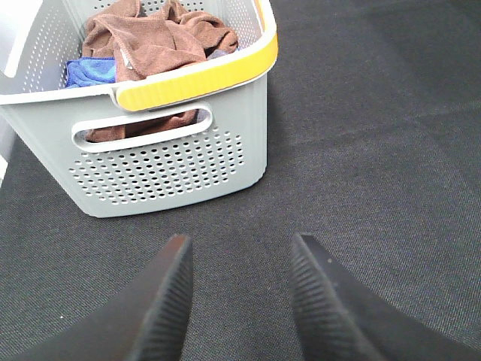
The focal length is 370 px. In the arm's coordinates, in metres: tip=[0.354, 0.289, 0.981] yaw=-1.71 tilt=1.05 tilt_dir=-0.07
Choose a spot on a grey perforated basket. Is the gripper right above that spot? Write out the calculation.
Grey perforated basket: pixel (161, 161)
Spot straight below the gripper: below the image
Offset right in the image ≈ -0.089 m
Offset up in the image ≈ 0.177 m
Image right, in the arm's axes = (cos(yaw), sin(yaw)) = (cos(-1.71), sin(-1.71)) = (-0.139, -0.990)
Image up, in the arm's axes = (-sin(yaw), cos(yaw)) = (0.990, -0.139)
Move = offset right × image right + offset up × image up = -0.089 × (-0.139, -0.990) + 0.177 × (0.990, -0.139) = (0.188, 0.064) m
New position = tip + move = (0.354, 0.289) + (0.188, 0.064) = (0.542, 0.353) m
Distance to move = √(0.188² + 0.064²) = 0.199 m
Lined up (within 0.02 m)? 0.199 ≥ 0.02, so no
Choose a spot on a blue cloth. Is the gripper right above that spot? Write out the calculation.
Blue cloth: pixel (89, 71)
Spot straight below the gripper: below the image
Offset right in the image ≈ -0.213 m
Offset up in the image ≈ 0.353 m
Image right, in the arm's axes = (cos(yaw), sin(yaw)) = (cos(-1.71), sin(-1.71)) = (-0.139, -0.990)
Image up, in the arm's axes = (-sin(yaw), cos(yaw)) = (0.990, -0.139)
Move = offset right × image right + offset up × image up = -0.213 × (-0.139, -0.990) + 0.353 × (0.990, -0.139) = (0.379, 0.162) m
New position = tip + move = (0.354, 0.289) + (0.379, 0.162) = (0.733, 0.451) m
Distance to move = √(0.379² + 0.162²) = 0.412 m
Lined up (within 0.02 m)? 0.412 ≥ 0.02, so no
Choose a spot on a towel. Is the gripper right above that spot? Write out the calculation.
Towel: pixel (154, 41)
Spot straight below the gripper: below the image
Offset right in the image ≈ -0.129 m
Offset up in the image ≈ 0.396 m
Image right, in the arm's axes = (cos(yaw), sin(yaw)) = (cos(-1.71), sin(-1.71)) = (-0.139, -0.990)
Image up, in the arm's axes = (-sin(yaw), cos(yaw)) = (0.990, -0.139)
Move = offset right × image right + offset up × image up = -0.129 × (-0.139, -0.990) + 0.396 × (0.990, -0.139) = (0.410, 0.073) m
New position = tip + move = (0.354, 0.289) + (0.410, 0.073) = (0.764, 0.362) m
Distance to move = √(0.410² + 0.073²) = 0.416 m
Lined up (within 0.02 m)? 0.416 ≥ 0.02, so no
